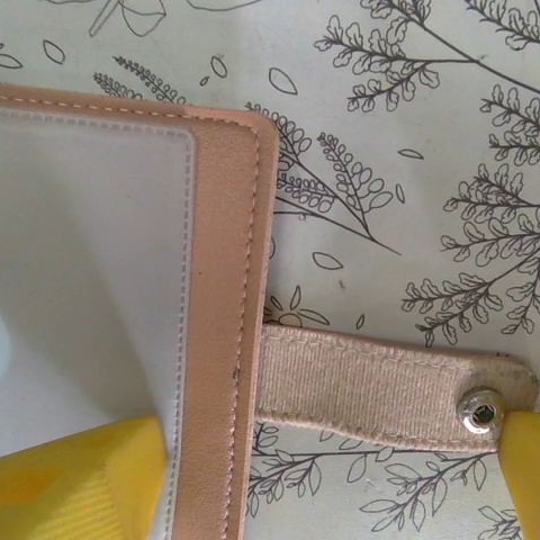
> Seen from the camera, does reaching the strap seen at (381,388) from its right put the hand between the metal snap seen at (480,412) and the strap seen at (381,388)?
yes
> Sweeping sideways from the photo's centre, which direction gets you to the edge without ever passing the strap seen at (381,388), left or right?
left
> Would the horizontal pixel coordinate of the centre be larger than that of the metal snap seen at (480,412)?
no
